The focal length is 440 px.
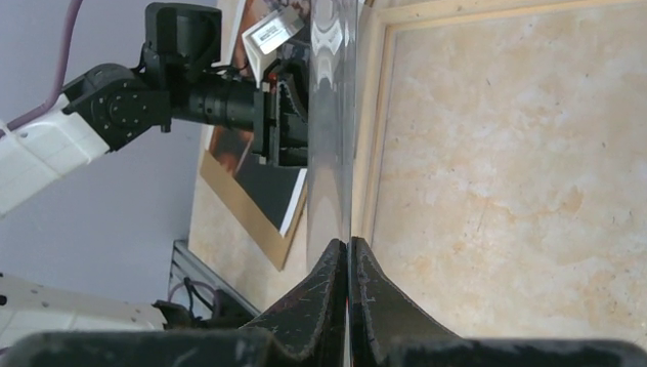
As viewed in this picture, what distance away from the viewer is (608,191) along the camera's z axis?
0.302 m

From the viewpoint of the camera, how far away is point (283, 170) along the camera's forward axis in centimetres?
62.3

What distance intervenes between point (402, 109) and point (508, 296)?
21.2 cm

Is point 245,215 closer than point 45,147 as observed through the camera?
No

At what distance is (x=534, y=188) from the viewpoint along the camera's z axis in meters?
0.345

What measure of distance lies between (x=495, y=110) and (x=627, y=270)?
162 mm

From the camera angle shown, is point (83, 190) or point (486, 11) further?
point (83, 190)

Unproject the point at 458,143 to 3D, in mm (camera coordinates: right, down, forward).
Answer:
(126, -38, 403)

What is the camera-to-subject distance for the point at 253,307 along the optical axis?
0.684 m

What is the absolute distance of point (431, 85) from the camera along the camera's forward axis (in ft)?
1.408

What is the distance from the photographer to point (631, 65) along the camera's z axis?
29.2 centimetres

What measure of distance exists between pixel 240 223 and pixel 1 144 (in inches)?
14.14

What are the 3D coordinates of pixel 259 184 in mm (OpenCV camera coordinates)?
(-93, 1, 670)

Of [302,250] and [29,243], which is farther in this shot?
[29,243]

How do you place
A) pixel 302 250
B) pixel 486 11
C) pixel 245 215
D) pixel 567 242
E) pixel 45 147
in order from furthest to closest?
pixel 245 215, pixel 302 250, pixel 45 147, pixel 486 11, pixel 567 242

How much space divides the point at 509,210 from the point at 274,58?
266 millimetres

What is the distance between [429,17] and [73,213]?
0.692m

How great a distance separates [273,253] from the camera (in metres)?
0.637

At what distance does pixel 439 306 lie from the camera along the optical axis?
1.364 feet

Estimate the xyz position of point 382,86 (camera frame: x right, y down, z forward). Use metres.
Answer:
(0.065, -0.106, 0.482)

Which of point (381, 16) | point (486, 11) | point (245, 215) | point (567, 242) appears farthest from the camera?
point (245, 215)

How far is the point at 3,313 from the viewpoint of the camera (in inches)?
17.90

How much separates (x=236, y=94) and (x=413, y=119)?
18.4cm
